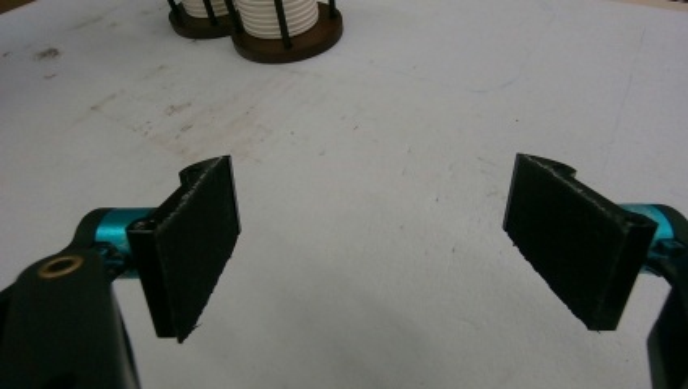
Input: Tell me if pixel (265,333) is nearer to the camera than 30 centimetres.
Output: yes
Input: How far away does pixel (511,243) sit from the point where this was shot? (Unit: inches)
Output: 7.0 inches
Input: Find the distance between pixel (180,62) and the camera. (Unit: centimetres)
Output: 33.0 centimetres
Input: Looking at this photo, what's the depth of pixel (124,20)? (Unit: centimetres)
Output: 40.9 centimetres
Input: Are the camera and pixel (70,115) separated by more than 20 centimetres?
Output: yes
